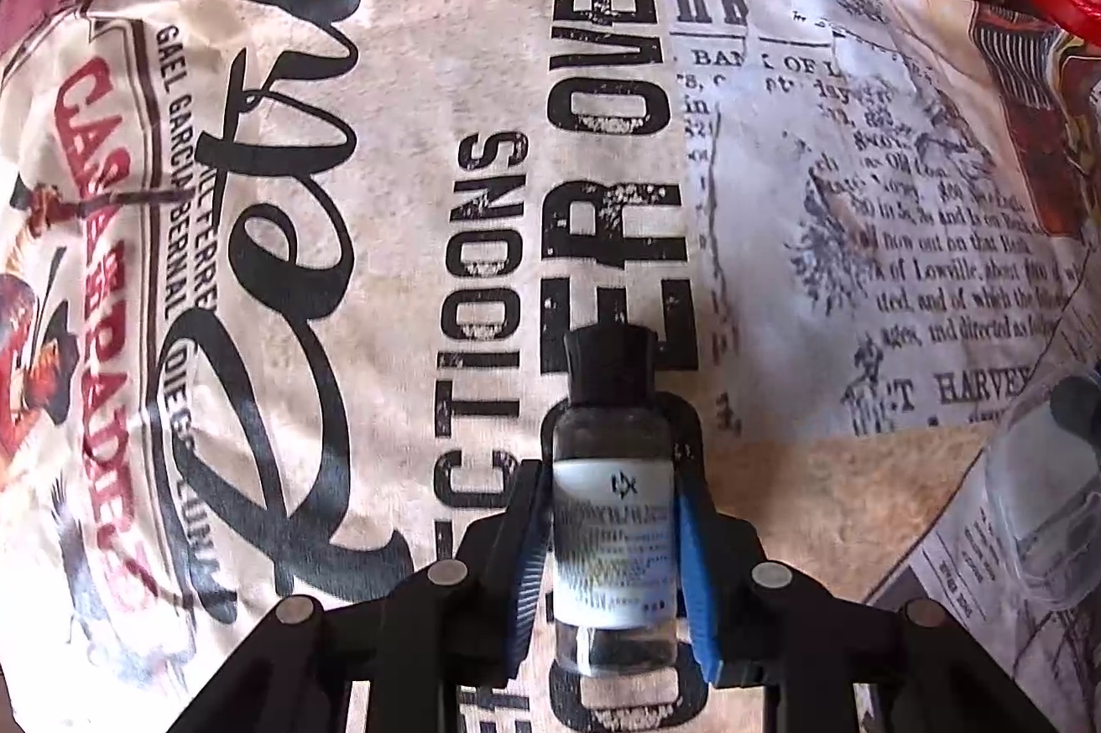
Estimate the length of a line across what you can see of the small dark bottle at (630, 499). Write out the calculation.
True size ≈ 2.6 cm
Opposite edges: (554, 500), (674, 499)
Size in the image = √((674 − 554)² + (500 − 499)²) = 120 px
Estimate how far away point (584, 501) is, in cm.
10.4
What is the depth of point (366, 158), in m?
0.149
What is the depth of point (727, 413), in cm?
12.9
